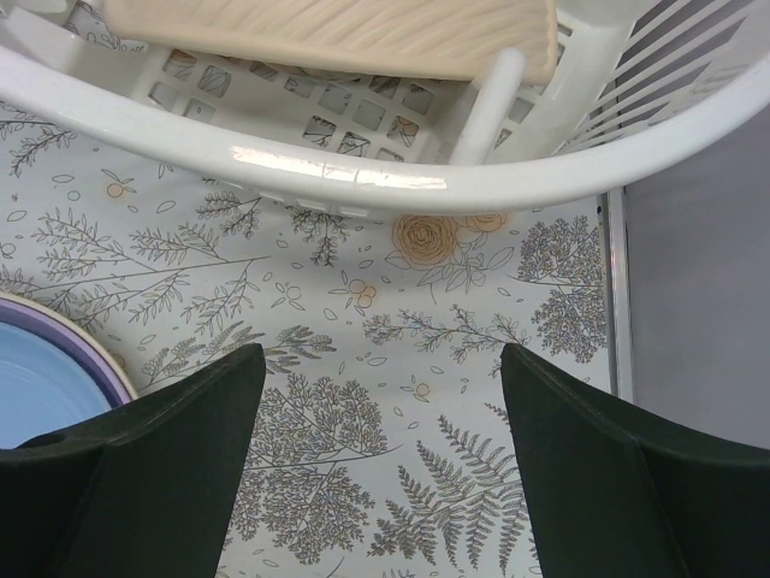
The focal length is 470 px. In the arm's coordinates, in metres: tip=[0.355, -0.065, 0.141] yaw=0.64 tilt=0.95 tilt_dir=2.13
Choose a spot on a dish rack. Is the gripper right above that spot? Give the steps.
Dish rack: at (236, 113)
Spot straight below the gripper: (360, 344)
Gap right in the image ≈ -0.072 m
Gap up in the image ≈ 0.132 m
Image right, in the arm's axes = (cos(yaw), sin(yaw)) = (cos(0.64), sin(0.64)) = (0.802, 0.597)
Image up, in the arm's axes = (-sin(yaw), cos(yaw)) = (-0.597, 0.802)
Move = gap right × image right + gap up × image up = -0.072 × (0.802, 0.597) + 0.132 × (-0.597, 0.802) = (-0.137, 0.063) m
Goal = tip + move = (0.355, -0.065) + (-0.137, 0.063) = (0.218, -0.002) m
Length of the move = √((-0.137)² + 0.063²) = 0.151 m
Lined up (within 0.02 m)? 0.151 ≥ 0.02, so no
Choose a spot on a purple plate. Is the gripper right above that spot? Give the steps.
Purple plate: at (22, 313)
Spot straight below the gripper: (360, 344)
Gap right in the image ≈ -0.168 m
Gap up in the image ≈ 0.015 m
Image right, in the arm's axes = (cos(yaw), sin(yaw)) = (cos(0.64), sin(0.64)) = (0.802, 0.597)
Image up, in the arm's axes = (-sin(yaw), cos(yaw)) = (-0.597, 0.802)
Move = gap right × image right + gap up × image up = -0.168 × (0.802, 0.597) + 0.015 × (-0.597, 0.802) = (-0.144, -0.088) m
Goal = tip + move = (0.355, -0.065) + (-0.144, -0.088) = (0.211, -0.153) m
Length of the move = √((-0.144)² + (-0.088)²) = 0.169 m
Lined up (within 0.02 m)? 0.169 ≥ 0.02, so no
